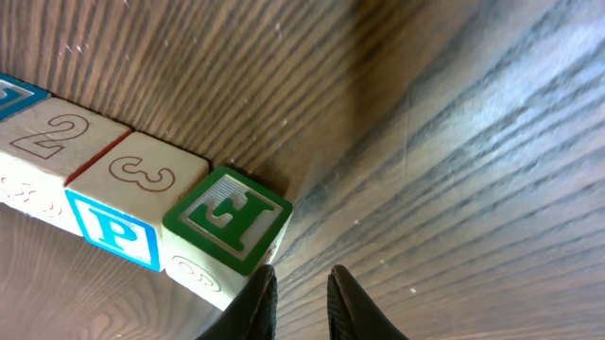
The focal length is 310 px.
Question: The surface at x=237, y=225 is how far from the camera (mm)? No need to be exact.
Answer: 93

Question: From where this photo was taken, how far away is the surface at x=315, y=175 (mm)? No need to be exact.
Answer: 100

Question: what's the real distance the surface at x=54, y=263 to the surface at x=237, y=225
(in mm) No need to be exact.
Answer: 214

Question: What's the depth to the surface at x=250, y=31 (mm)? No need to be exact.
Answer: 76

